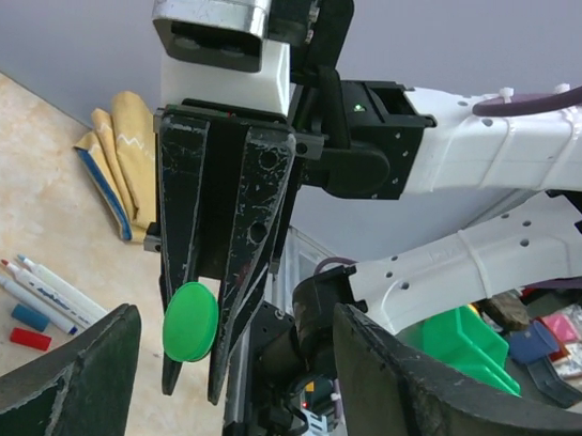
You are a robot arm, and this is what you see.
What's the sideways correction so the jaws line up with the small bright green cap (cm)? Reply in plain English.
Relative to the jaws, the side-to-side position of the small bright green cap is 1.6 centimeters to the left.

